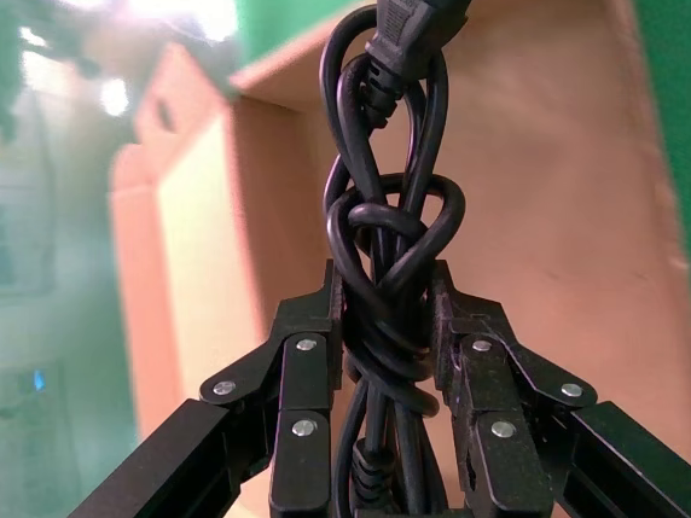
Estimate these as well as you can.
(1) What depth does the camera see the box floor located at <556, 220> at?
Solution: 22 centimeters
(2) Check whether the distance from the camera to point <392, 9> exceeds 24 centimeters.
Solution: No
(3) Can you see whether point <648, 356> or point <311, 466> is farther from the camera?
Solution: Point <648, 356>
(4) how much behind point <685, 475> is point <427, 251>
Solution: 6 centimeters
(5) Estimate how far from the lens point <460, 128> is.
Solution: 24 centimeters
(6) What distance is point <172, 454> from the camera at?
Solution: 9 centimeters
